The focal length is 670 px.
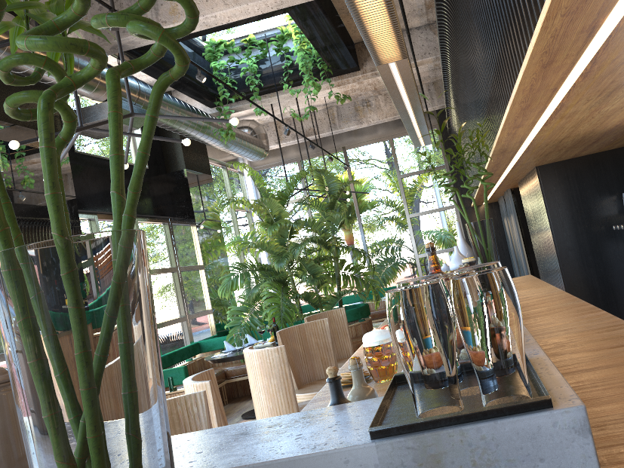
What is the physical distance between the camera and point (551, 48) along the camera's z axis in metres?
2.17

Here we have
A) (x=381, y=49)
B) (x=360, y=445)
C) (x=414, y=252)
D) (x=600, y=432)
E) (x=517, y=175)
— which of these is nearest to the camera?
(x=360, y=445)

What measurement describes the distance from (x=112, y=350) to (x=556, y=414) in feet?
2.00

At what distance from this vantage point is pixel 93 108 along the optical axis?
6.66 meters

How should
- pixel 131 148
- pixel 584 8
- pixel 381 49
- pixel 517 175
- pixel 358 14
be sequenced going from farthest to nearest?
1. pixel 131 148
2. pixel 517 175
3. pixel 381 49
4. pixel 358 14
5. pixel 584 8

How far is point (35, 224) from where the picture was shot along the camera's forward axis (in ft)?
19.9

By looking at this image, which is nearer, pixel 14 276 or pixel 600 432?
pixel 14 276

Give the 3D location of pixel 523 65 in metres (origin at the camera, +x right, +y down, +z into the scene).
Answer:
(0.78, -0.62, 2.40)

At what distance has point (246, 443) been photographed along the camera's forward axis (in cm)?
119

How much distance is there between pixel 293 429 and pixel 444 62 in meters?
6.88

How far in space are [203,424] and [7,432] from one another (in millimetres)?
1265

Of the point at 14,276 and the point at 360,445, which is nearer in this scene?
the point at 14,276

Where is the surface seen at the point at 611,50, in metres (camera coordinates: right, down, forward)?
(1.10, -0.67, 2.36)

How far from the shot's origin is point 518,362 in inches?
40.0

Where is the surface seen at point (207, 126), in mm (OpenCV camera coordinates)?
(-1383, -1419, 8899)

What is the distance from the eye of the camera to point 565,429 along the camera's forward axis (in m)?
0.94

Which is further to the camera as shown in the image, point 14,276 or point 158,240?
point 158,240

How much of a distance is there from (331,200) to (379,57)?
6949 mm

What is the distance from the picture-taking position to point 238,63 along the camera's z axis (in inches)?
365

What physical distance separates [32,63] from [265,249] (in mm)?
8833

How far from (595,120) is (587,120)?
15 cm

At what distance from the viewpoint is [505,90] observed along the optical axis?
11.1 feet

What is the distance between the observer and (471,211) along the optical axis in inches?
501
